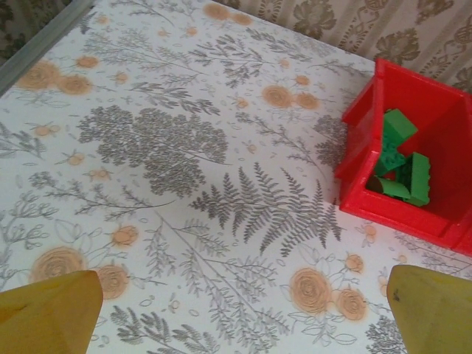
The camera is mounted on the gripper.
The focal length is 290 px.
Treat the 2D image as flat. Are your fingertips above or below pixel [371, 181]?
In the 2D image, the fingertips are below pixel [371, 181].
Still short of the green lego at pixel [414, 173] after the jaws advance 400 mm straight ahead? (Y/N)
N
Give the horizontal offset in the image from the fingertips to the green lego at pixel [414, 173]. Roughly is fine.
Roughly 19 cm right.
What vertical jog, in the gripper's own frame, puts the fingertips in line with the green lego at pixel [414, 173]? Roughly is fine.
It's 6 cm down.
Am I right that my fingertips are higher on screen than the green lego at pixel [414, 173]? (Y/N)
N.
